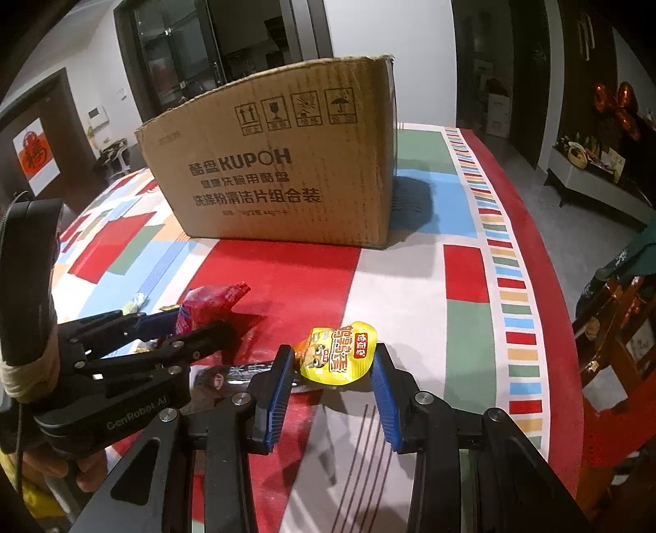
Which one is deeper in the image, the spot at pixel x=514, y=241 or the yellow snack pouch at x=338, y=352?

The spot at pixel x=514, y=241.

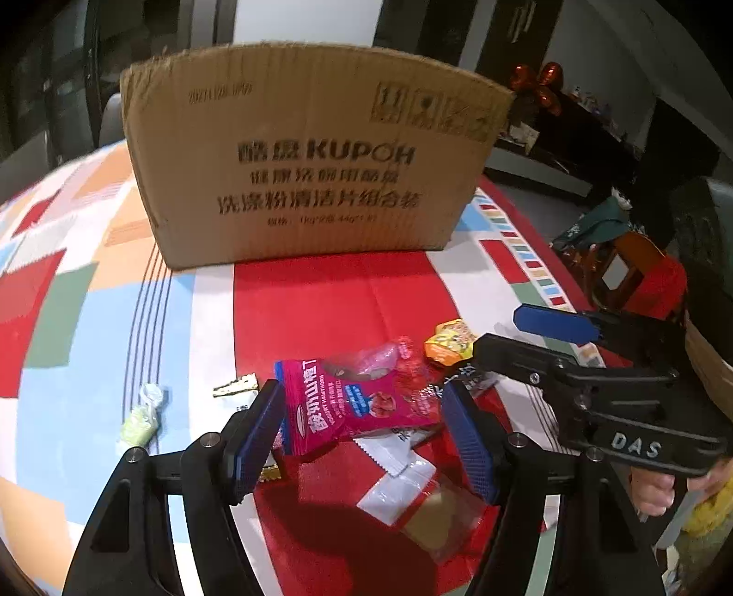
Which one is deeper in the image, the magenta pouch at x=349, y=403 or the brown box at x=312, y=153?

The brown box.

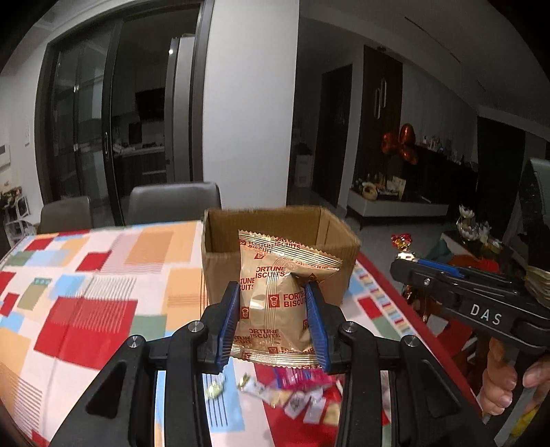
Which one is deeper in the image, the spot at pixel x=362, y=239 or the open cardboard box at x=220, y=275?

The spot at pixel x=362, y=239.

